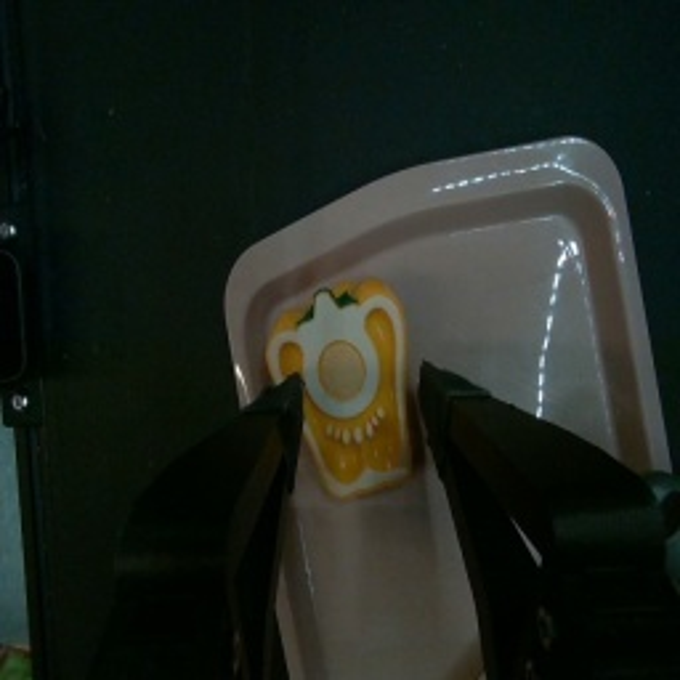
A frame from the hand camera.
| the pink tray near 545,240 range from camera (centimetres) | 15.7 |
| the spot at 14,428 z-depth (centimetres) | 18.9 |
| range to the spot at 479,235 (centimetres) | 16.1 |
| spatial distance the pink tray near 545,240 to the spot at 479,235 (centimetres) | 2.4 |
| the spot at 386,606 depth from viewpoint (centimetres) | 16.8 |
| distance camera to the spot at 458,158 (centimetres) | 15.5 |
| camera-to-spot at 208,264 distance (centimetres) | 17.7 |
| 3D distance between the spot at 458,158 and the spot at 466,67 (centimetres) | 3.2 |
